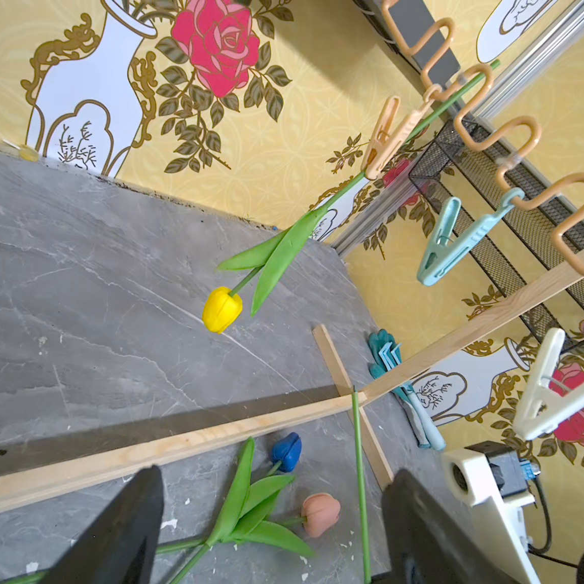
Is the blue tulip at (287, 451) beyond where the jaws end up after a 10cm advance along their pointing direction? True or false?
True.

